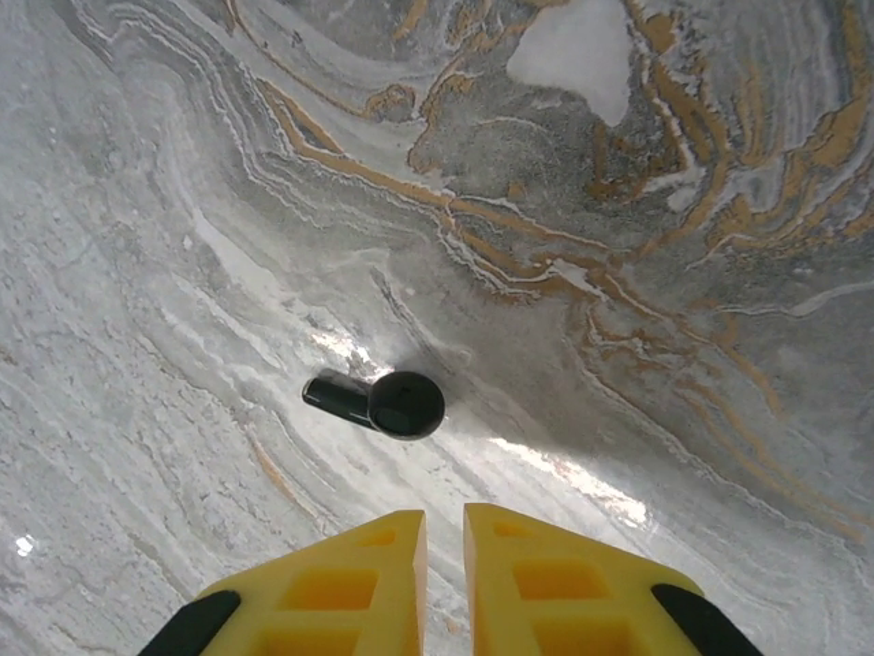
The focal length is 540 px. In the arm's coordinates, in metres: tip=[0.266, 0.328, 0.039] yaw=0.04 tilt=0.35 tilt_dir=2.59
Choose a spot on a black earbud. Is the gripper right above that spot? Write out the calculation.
Black earbud: pixel (402, 406)
Spot straight below the gripper: (475, 466)
Error right in the image: about -0.012 m
Error up in the image: about 0.018 m
Image right, in the arm's axes = (cos(yaw), sin(yaw)) = (cos(0.04), sin(0.04)) = (0.999, 0.040)
Image up, in the arm's axes = (-sin(yaw), cos(yaw)) = (-0.040, 0.999)
Move = error right * image right + error up * image up = -0.012 * (0.999, 0.040) + 0.018 * (-0.040, 0.999) = (-0.013, 0.018) m
Target = tip + move = (0.266, 0.328) + (-0.013, 0.018) = (0.253, 0.346) m
Length of the move = sqrt((-0.013)^2 + 0.018^2) = 0.022 m
Lined up (within 0.02 m)? 0.022 >= 0.02, so no
